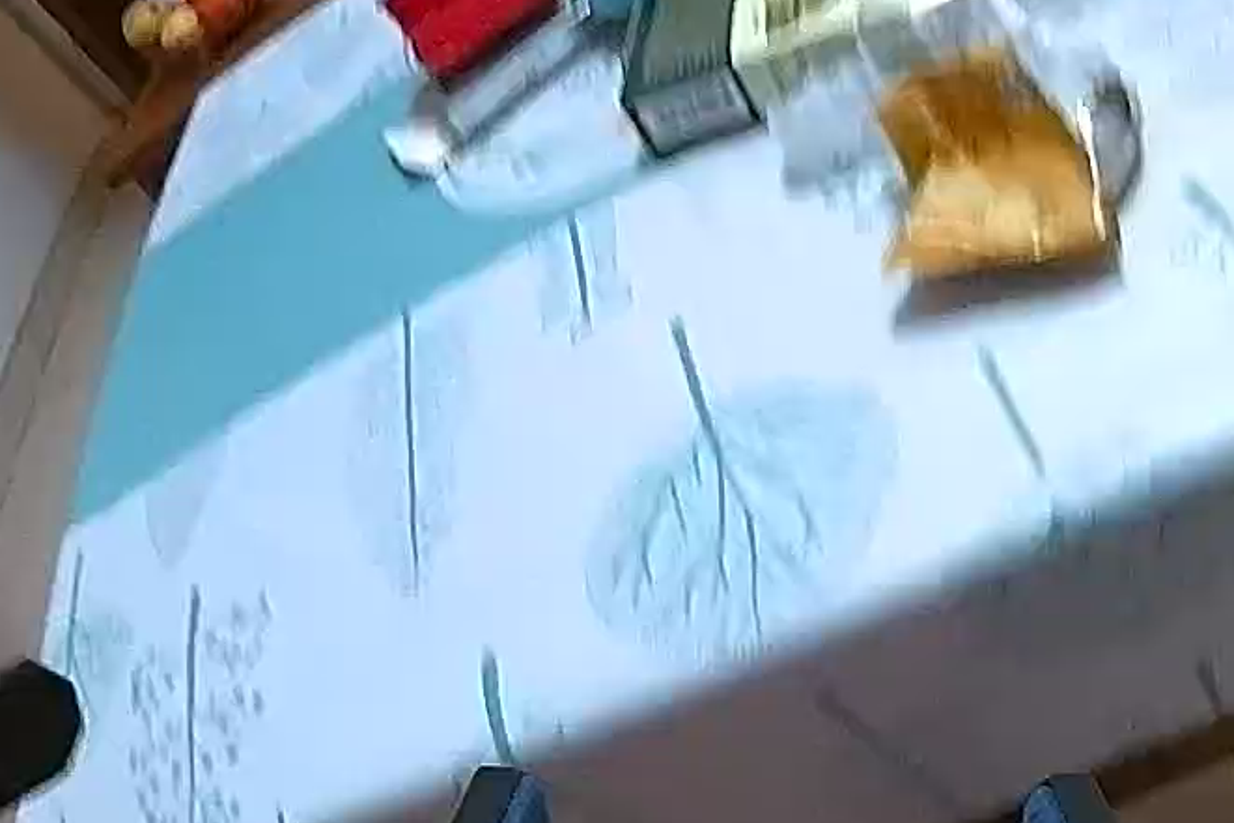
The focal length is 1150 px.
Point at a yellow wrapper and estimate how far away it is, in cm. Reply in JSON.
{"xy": [995, 170], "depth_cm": 37.6}
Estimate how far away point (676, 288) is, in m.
0.43
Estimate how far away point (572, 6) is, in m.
0.55
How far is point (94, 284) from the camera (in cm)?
263.0
